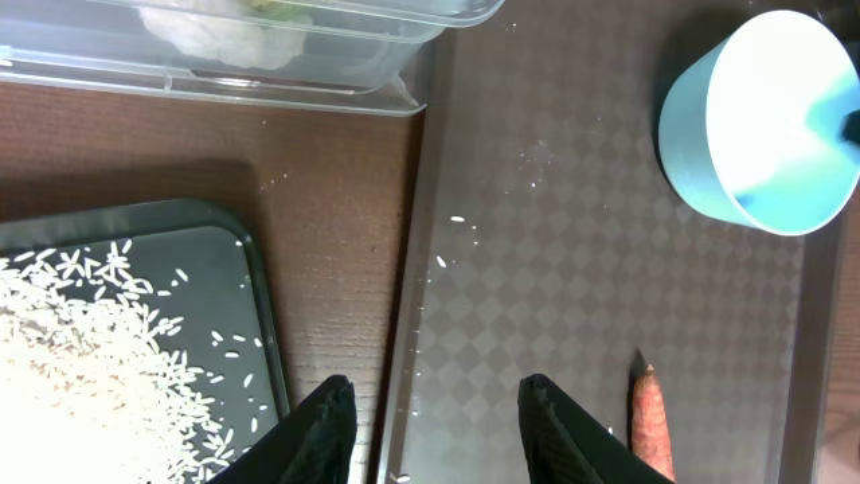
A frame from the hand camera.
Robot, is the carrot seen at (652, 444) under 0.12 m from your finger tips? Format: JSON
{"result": false}

